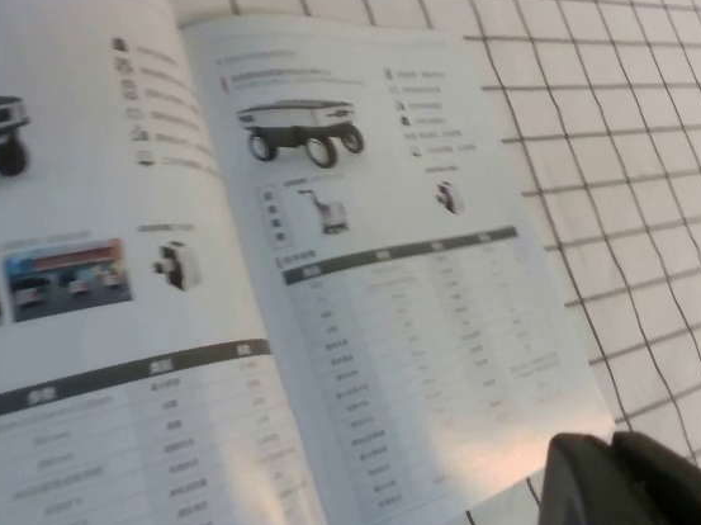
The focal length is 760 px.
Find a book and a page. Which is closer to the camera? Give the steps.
Book: at (160, 223), depth: about 31.8 cm
Page: at (432, 364), depth: about 43.1 cm
Comparison: 31.8 < 43.1
Answer: book
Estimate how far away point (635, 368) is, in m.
0.51
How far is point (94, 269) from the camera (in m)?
0.30
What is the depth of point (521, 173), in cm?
52.5
